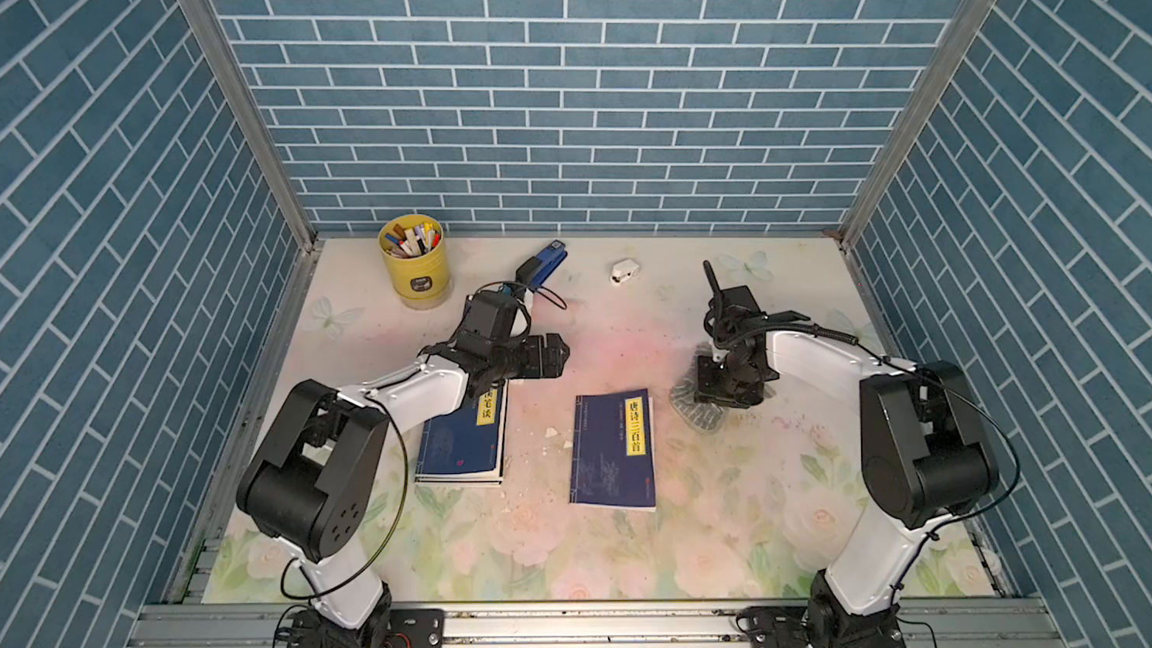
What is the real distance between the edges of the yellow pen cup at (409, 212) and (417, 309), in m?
0.183
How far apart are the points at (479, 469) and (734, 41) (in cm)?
79.9
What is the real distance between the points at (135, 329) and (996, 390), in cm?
123.6
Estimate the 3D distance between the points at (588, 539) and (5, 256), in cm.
77.4
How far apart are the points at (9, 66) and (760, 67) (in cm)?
100.0
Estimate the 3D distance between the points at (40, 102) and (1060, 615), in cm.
139.7
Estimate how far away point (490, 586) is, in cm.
80.1
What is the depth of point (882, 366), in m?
0.558
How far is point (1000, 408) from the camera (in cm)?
85.1
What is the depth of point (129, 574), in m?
0.752
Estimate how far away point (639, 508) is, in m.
0.865
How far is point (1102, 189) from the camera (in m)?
0.692
